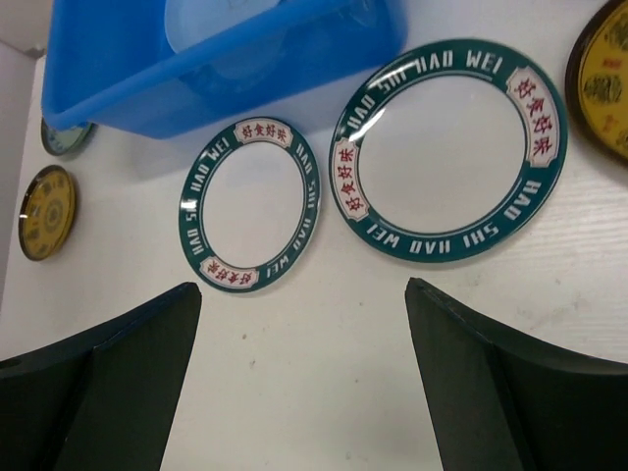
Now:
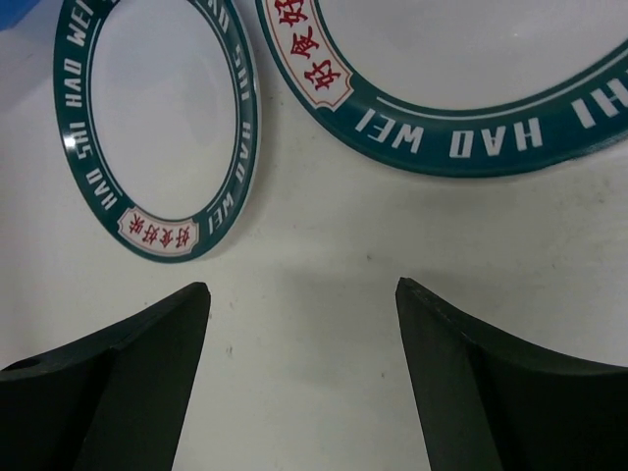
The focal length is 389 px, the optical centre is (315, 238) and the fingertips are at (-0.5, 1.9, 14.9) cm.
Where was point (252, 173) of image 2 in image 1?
[305, 246]
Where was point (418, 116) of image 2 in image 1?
[398, 231]
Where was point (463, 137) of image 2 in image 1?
[417, 244]
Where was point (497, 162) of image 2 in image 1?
[430, 256]
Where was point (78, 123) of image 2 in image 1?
[193, 199]
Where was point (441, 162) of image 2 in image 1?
[405, 253]
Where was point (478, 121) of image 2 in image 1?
[425, 238]
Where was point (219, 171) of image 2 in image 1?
[281, 243]
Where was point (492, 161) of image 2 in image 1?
[427, 256]
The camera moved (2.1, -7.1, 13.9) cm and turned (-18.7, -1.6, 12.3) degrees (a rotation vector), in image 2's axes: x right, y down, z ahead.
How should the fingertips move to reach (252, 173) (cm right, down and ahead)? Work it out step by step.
Match in image 1: (305, 246)
Lens distortion: small
With the camera's turn undone = (305, 246) rotated by (18.7, 1.6, -12.3) degrees = (304, 117)
Disparity in y = 117 - 173 = -56 px
Pixels from centre = 117 - 238 = -121 px
Depth = (focal length * move down - pixels from centre * move ahead) / disparity = (389 * (-7.1) - (-121) * 13.9) / (-56) = (-2761.9 - (-1681.9)) / (-56) = -1080 / (-56) = 19.3 cm
Right of the camera = (x - centre x) * depth / focal length = (252 - 315) * 19.3 / 389 = -3.1 cm
Down from the camera = (y - centre y) * depth / focal length = (173 - 238) * 19.3 / 389 = -3.2 cm
From the fingertips = (right, down, depth) - fingertips = (-3.1, -3.2, 19.3) - (-0.5, 1.9, 14.9) = (-2.6, -5.1, 4.4) cm
Would closing now pinch that exact spot? no
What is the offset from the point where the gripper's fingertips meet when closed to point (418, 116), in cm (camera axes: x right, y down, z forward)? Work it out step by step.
Match in image 1: (398, 231)
Lens distortion: small
With the camera's turn undone = (398, 231) rotated by (18.7, 1.6, -12.3) degrees = (398, 78)
Disparity in y = 78 - 116 = -38 px
Pixels from centre = 78 - 238 = -160 px
Depth = (focal length * move down - pixels from centre * move ahead) / disparity = (389 * (-7.1) - (-160) * 13.9) / (-38) = (-2761.9 - (-2224)) / (-38) = -537.9 / (-38) = 14.2 cm
Right of the camera = (x - centre x) * depth / focal length = (418 - 315) * 14.2 / 389 = 3.8 cm
Down from the camera = (y - centre y) * depth / focal length = (116 - 238) * 14.2 / 389 = -4.5 cm
From the fingertips = (right, down, depth) - fingertips = (3.8, -4.5, 14.2) - (-0.5, 1.9, 14.9) = (4.3, -6.4, -0.7) cm
Would closing now pinch that exact spot? no
